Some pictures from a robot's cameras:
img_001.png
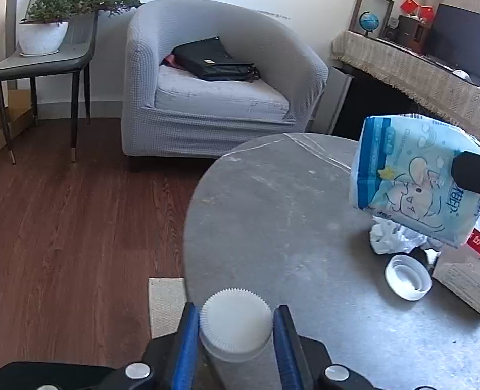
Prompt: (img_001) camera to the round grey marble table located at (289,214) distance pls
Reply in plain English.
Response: The depth is 0.253 meters.

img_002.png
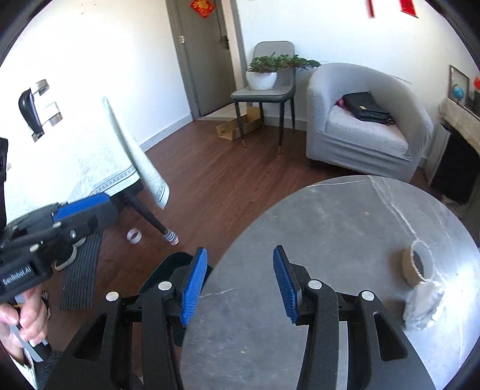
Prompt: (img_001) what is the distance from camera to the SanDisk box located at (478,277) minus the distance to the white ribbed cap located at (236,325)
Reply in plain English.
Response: My estimate is 0.082 meters.

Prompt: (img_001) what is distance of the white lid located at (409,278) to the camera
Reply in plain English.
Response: Approximately 0.212 meters.

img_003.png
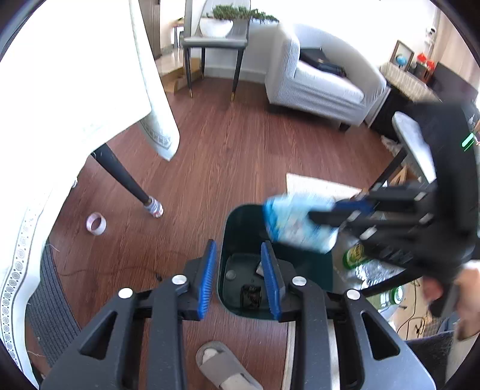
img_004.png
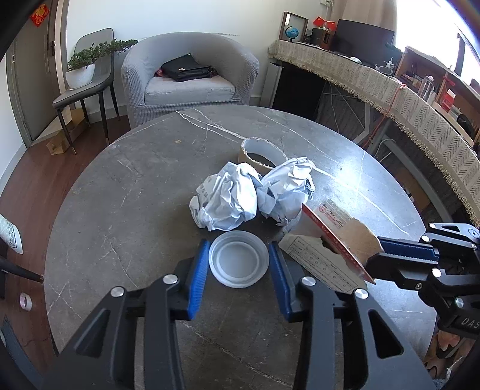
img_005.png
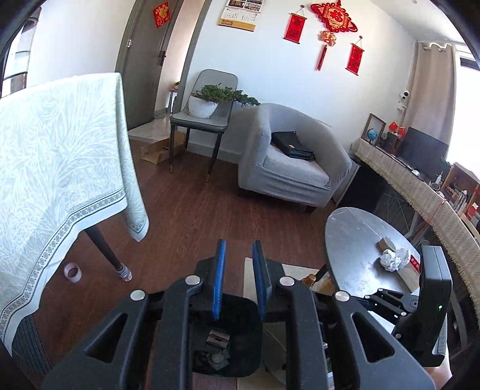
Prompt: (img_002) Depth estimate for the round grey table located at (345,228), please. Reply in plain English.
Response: It's roughly 0.194 meters from the lens.

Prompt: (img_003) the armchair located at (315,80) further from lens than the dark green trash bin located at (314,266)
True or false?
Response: true

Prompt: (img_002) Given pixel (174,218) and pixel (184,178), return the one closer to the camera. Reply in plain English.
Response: Pixel (174,218) is closest.

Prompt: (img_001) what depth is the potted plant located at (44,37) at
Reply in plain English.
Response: Around 0.906 meters.

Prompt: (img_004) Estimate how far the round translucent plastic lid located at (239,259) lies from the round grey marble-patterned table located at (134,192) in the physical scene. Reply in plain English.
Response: Approximately 0.109 meters.

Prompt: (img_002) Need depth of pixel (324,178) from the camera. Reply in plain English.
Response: Pixel (324,178) sits about 1.006 meters away.

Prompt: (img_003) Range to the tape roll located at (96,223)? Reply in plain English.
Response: Depth: 0.552 meters.

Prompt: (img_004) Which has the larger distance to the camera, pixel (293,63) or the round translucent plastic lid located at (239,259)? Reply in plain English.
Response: I'd go with pixel (293,63).

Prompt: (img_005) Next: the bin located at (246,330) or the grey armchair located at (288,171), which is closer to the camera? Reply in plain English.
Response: The bin is nearer the lens.

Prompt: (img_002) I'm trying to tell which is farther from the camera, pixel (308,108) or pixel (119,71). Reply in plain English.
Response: My answer is pixel (119,71).

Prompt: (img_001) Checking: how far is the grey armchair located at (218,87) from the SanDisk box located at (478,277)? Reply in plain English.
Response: It's about 0.973 meters.

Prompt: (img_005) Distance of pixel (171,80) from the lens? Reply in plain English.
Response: Looks like 2.301 meters.

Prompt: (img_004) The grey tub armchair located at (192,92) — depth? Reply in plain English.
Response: It's roughly 0.774 meters from the lens.

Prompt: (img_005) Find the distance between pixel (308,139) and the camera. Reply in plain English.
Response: Approximately 1.363 meters.

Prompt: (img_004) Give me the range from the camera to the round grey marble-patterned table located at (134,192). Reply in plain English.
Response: It's about 0.148 meters away.

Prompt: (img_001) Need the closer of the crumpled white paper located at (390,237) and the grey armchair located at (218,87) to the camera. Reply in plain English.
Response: The crumpled white paper is nearer the lens.

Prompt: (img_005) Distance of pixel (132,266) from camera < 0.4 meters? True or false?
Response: false

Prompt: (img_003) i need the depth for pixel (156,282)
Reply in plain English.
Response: 0.499 meters from the camera.

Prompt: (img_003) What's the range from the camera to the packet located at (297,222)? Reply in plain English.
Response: 0.174 meters.

